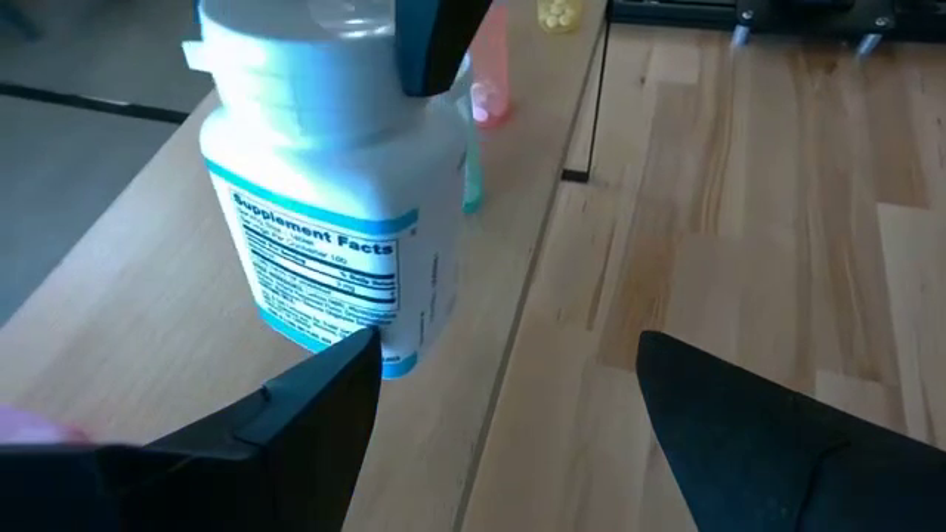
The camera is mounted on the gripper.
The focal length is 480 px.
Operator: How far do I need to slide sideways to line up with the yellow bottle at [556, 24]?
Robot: right by 3.1 cm
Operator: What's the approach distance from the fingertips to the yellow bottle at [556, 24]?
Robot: 18.3 cm
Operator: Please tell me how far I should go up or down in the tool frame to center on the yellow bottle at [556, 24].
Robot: up by 9.1 cm
